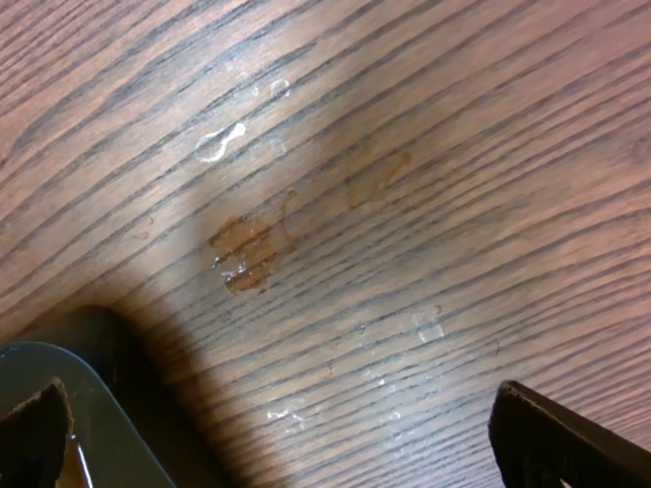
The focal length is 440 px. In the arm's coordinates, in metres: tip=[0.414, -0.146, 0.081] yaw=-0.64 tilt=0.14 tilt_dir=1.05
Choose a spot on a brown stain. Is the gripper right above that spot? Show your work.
Brown stain: at (244, 255)
Spot straight below the gripper: (283, 269)
Offset right in the image ≈ -0.016 m
Offset up in the image ≈ 0.006 m
Image right, in the arm's axes = (cos(yaw), sin(yaw)) = (cos(-0.64), sin(-0.64)) = (0.802, -0.597)
Image up, in the arm's axes = (-sin(yaw), cos(yaw)) = (0.597, 0.802)
Move = offset right × image right + offset up × image up = -0.016 × (0.802, -0.597) + 0.006 × (0.597, 0.802) = (-0.009, 0.014) m
Goal = tip + move = (0.414, -0.146) + (-0.009, 0.014) = (0.405, -0.132) m
Length of the move = √((-0.009)² + 0.014²) = 0.017 m
Lined up (within 0.02 m)? 0.017 < 0.02, so yes
